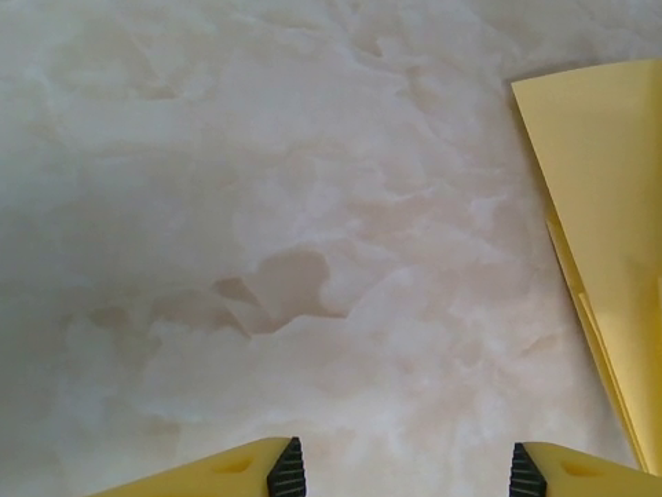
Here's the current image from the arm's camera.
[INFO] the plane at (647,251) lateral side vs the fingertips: Right
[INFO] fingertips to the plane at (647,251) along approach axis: 0.169 m
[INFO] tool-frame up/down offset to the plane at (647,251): 0.034 m down
